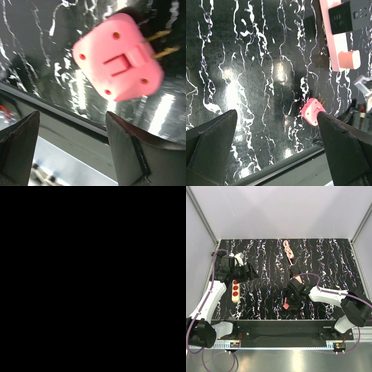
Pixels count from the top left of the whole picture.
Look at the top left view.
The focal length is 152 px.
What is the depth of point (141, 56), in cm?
10.3
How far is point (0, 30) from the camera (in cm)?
20.1
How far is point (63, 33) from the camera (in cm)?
14.7
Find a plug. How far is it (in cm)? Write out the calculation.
Position in the image: (119, 64)
Endpoints: (95, 27), (141, 96)
Apparent size = √((141 - 95)² + (96 - 27)²) = 83 px
Actual size ≈ 6.5 cm
Distance = focal length × actual size / apparent size = 152 × 6.5 / 83 = 11.9 cm
